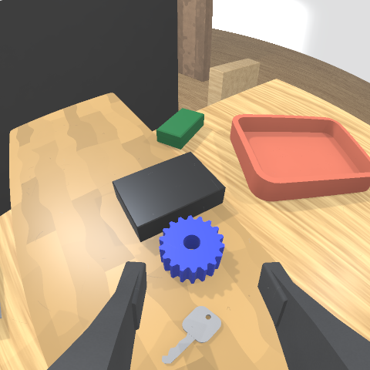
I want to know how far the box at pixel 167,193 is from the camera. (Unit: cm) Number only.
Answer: 21.1
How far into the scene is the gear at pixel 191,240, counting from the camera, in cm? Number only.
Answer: 19.0
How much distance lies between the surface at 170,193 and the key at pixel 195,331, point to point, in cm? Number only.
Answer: 11.5
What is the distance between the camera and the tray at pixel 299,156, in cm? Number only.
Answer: 28.4
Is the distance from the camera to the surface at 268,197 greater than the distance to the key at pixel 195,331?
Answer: Yes
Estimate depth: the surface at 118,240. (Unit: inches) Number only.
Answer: 8.0
